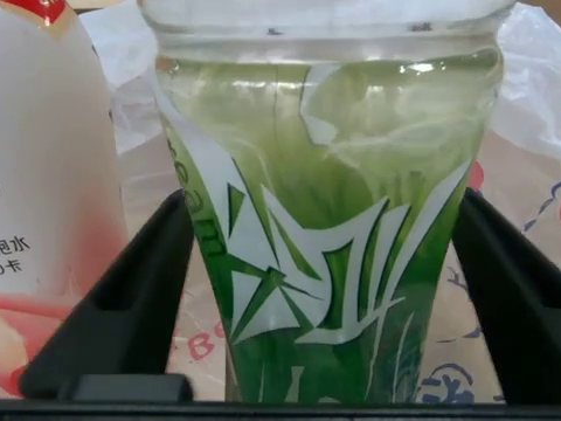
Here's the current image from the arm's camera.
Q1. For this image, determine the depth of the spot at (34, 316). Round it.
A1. From the viewpoint of this photo, the spot at (34, 316) is 13 cm away.

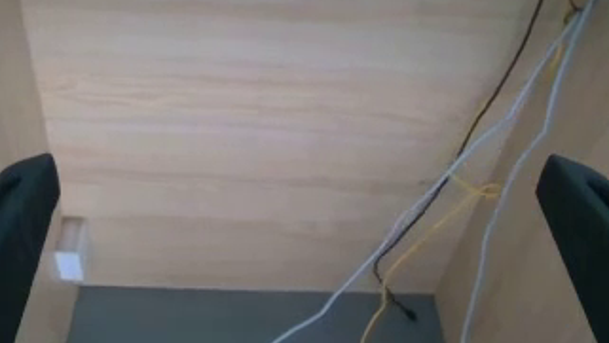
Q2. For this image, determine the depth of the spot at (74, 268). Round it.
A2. From the viewpoint of this photo, the spot at (74, 268) is 110 cm away.

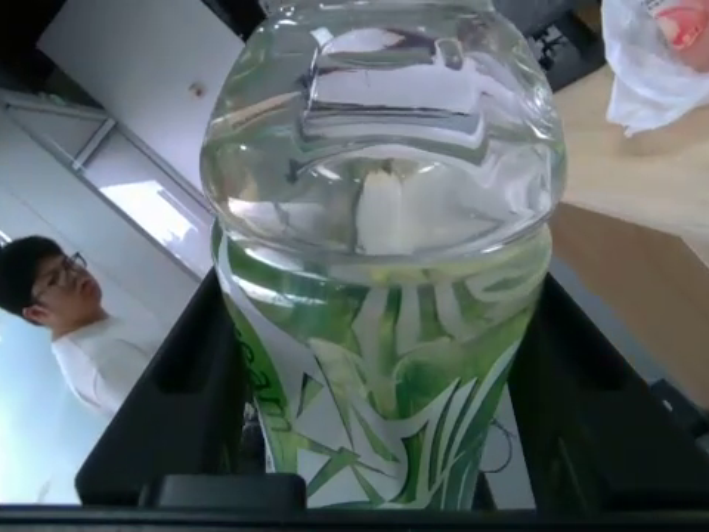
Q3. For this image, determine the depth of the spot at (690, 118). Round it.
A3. From the viewpoint of this photo, the spot at (690, 118) is 51 cm away.

